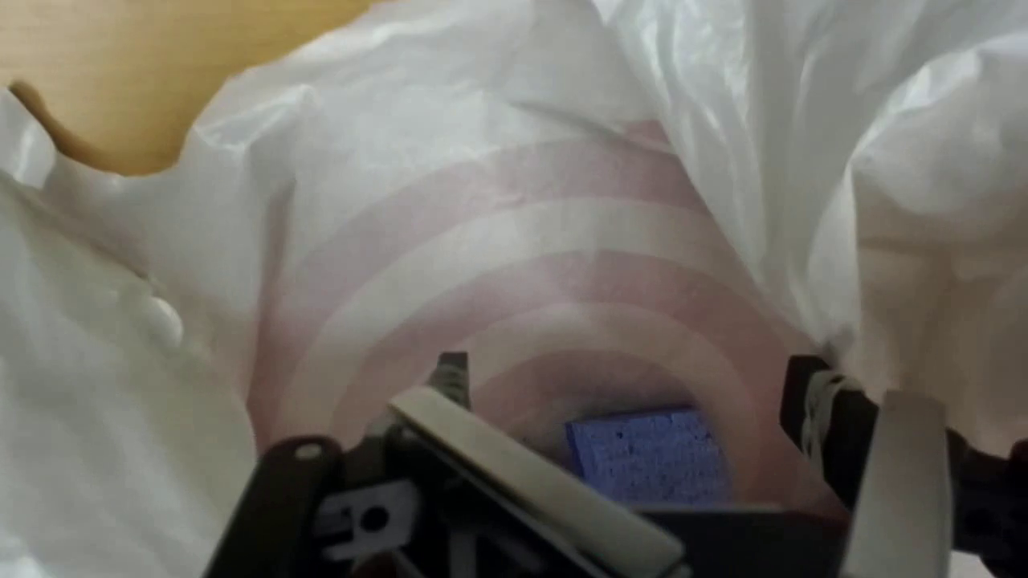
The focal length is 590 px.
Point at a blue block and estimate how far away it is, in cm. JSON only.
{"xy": [650, 457], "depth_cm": 23.8}
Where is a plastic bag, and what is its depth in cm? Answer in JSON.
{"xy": [514, 81], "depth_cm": 20.0}
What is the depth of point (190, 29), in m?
0.191
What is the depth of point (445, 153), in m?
0.209
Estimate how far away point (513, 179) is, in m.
0.215
